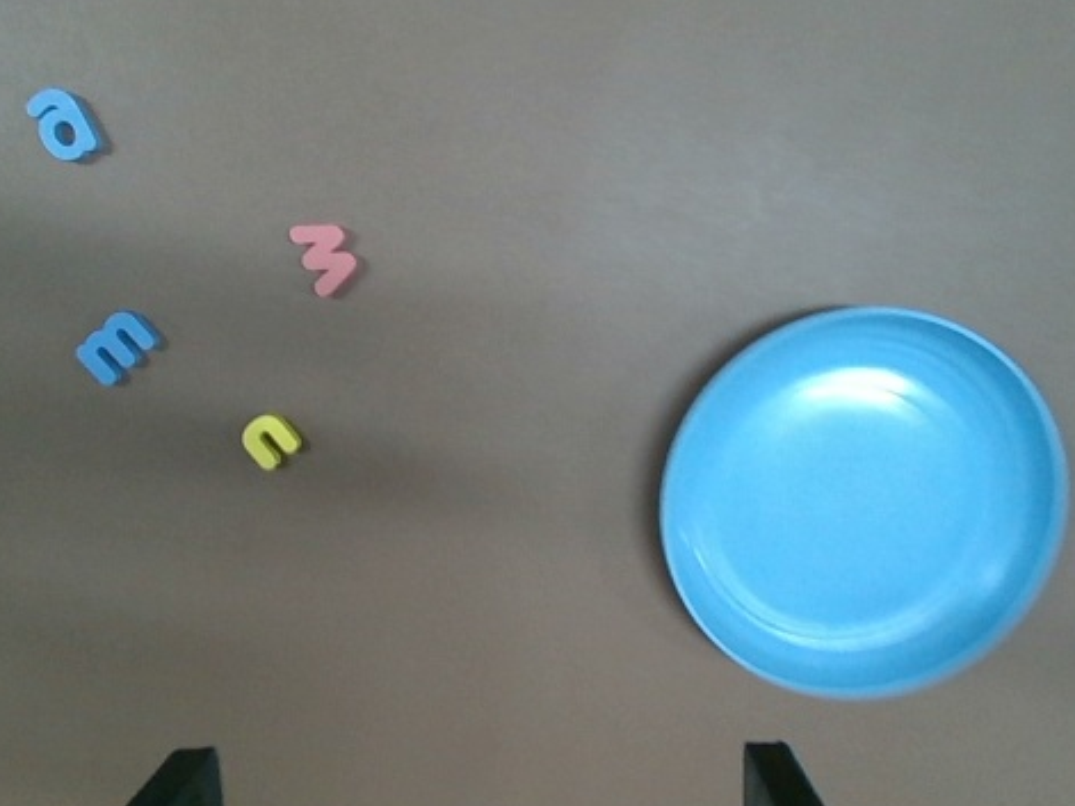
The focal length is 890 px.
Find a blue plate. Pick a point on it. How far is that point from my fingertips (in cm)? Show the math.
Where the fingertips would meet: pixel (485, 756), depth ≈ 16.4 cm
Blue plate: pixel (866, 482), depth ≈ 44.8 cm
Forward = object depth − fingertip depth = 44.8 − 16.4 = 28.4 cm
Right of the fingertips ≈ 17.4 cm
Down from the fingertips ≈ -3.6 cm
Distance = √(forward² + right² + down²) = √(28.4² + 17.4² + (-3.6)²) = 33.5 cm
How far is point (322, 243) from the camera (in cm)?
42.5
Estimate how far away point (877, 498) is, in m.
0.449
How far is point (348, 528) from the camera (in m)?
0.459
